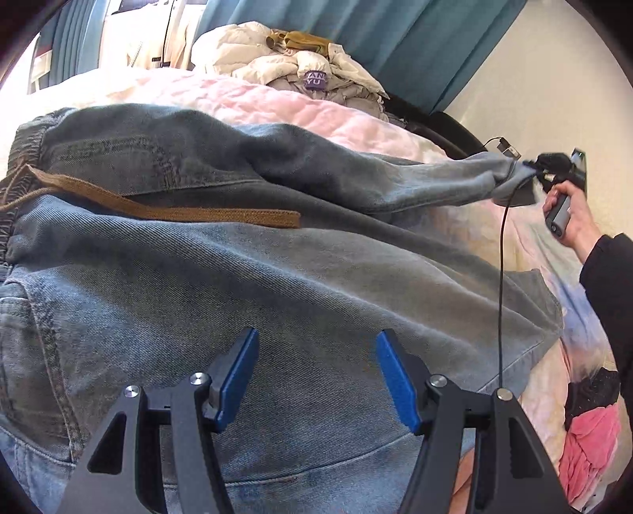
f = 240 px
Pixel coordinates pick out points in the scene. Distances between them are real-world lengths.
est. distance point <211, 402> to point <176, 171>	153 millimeters.
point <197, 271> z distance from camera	117 millimeters.
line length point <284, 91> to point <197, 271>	439 millimeters.
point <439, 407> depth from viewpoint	60 millimeters.
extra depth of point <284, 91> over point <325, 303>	227 millimeters.
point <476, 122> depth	1163 millimeters.
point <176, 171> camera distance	143 millimeters.
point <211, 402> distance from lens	66 millimeters.
